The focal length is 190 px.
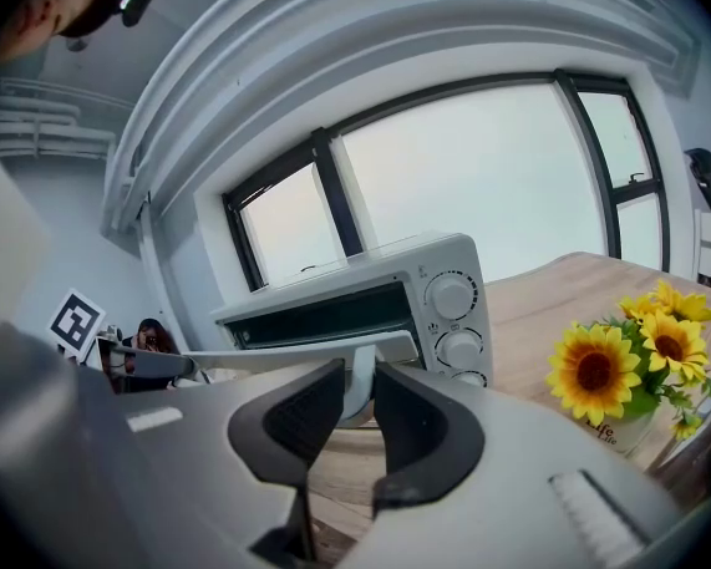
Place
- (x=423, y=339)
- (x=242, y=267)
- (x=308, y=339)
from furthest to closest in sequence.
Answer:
(x=242, y=267)
(x=308, y=339)
(x=423, y=339)

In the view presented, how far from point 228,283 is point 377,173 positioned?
122.4 centimetres

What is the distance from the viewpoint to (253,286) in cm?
135.7

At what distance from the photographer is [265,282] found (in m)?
1.399

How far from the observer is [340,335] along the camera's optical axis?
9.83 inches

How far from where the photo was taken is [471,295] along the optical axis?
164 mm

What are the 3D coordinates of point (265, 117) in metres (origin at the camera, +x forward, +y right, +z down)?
(0.711, -0.484, -0.867)

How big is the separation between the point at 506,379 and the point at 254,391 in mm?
378

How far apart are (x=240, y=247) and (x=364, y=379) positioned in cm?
152.4

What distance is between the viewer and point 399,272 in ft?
0.596

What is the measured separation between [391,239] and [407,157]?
481 millimetres

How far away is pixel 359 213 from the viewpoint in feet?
3.385

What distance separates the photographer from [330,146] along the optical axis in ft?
3.000

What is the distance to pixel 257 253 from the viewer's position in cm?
134.5

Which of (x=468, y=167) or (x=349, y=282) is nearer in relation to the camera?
(x=349, y=282)

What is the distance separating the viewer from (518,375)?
0.816ft

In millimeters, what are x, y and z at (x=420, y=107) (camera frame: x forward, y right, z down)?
(766, 369, -1006)

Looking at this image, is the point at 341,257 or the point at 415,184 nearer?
the point at 415,184

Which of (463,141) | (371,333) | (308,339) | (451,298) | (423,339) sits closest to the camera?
(451,298)

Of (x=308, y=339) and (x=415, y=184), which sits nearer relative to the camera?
(x=308, y=339)

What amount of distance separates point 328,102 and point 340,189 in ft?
1.537

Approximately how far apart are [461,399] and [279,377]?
79mm

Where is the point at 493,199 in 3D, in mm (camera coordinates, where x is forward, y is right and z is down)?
(799, 744, -443)
